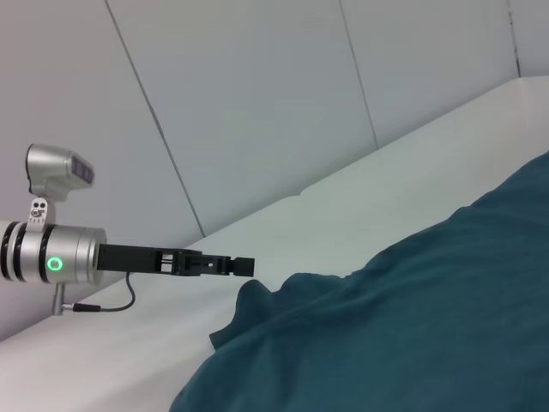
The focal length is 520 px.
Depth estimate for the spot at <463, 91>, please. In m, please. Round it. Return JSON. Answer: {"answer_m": 1.11}
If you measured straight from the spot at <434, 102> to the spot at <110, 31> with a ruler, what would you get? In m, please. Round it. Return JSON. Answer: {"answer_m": 0.66}
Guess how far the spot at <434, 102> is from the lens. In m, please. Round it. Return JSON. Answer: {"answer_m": 1.09}
